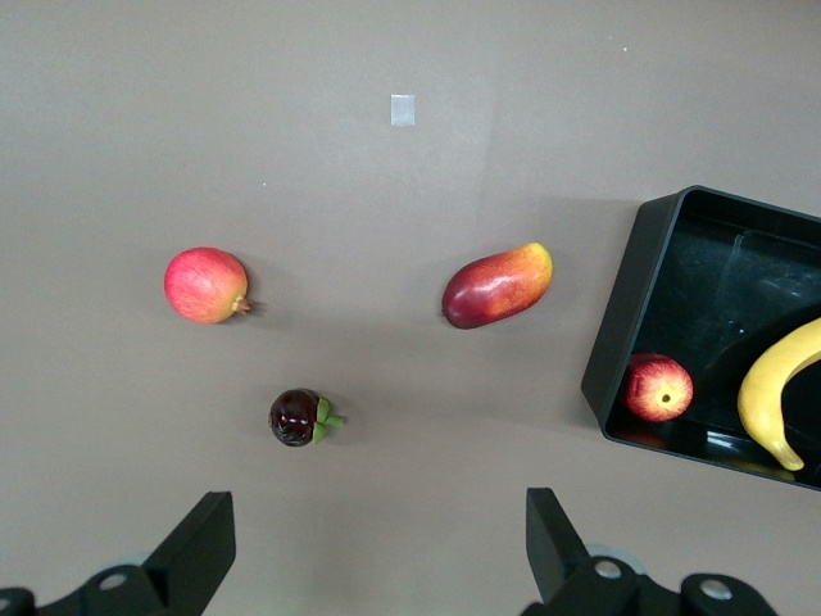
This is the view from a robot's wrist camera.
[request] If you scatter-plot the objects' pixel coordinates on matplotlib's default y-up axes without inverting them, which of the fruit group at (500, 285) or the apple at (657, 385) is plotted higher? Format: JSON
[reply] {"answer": "the apple"}
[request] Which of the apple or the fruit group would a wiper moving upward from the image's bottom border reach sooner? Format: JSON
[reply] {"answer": "the apple"}
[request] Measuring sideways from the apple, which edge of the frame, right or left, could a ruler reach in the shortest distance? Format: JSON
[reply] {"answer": "right"}
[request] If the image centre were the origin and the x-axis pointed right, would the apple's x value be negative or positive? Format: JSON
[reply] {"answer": "positive"}
